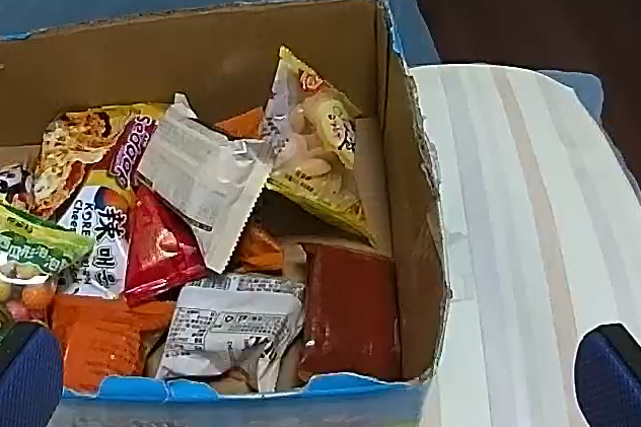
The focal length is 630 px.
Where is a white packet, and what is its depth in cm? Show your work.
Position in the image: (222, 327)
Opposite edges: (170, 325), (290, 344)
Apparent size = √((290 - 170)² + (344 - 325)²) = 121 px
True size ≈ 8.1 cm
Depth = focal length × true size / apparent size = 630 × 8.1 / 121 = 42.2 cm
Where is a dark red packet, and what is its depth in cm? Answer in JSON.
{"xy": [352, 317], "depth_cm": 37.9}
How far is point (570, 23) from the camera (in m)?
2.01
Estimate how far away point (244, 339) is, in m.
0.39
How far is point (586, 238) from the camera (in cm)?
40.9
